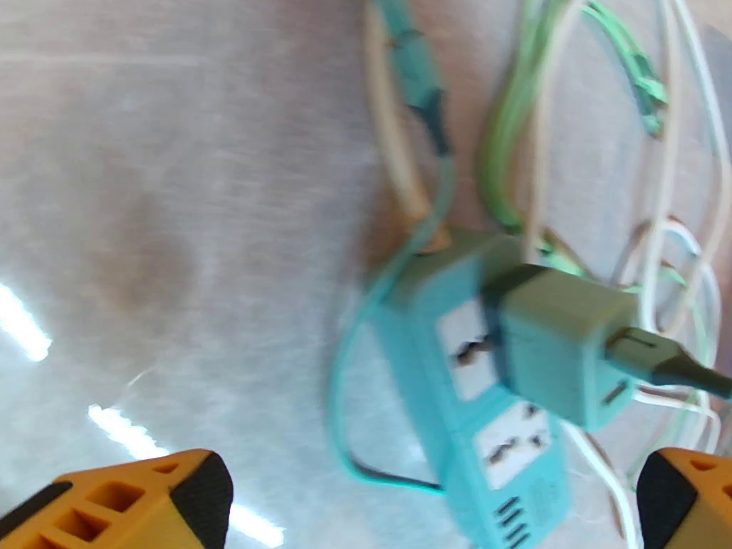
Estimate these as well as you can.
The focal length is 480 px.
Query: Would a robot that believes the teal socket strip near 410,321 is further left than the grey-green plug near 564,335 in this view be mistaken?
Result: no
Query: If a visual-servo error is the grey-green plug near 564,335's pixel position minus the teal socket strip near 410,321's, does the x part of that error point left or right?
Result: right
